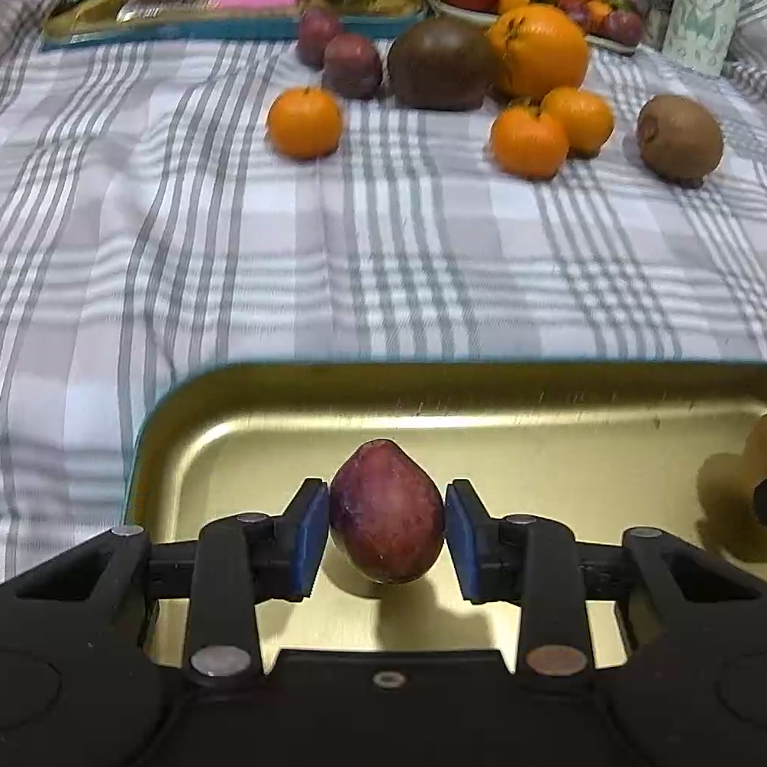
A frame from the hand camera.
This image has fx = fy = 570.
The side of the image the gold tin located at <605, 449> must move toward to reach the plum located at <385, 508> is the left.
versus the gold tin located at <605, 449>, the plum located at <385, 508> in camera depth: closer
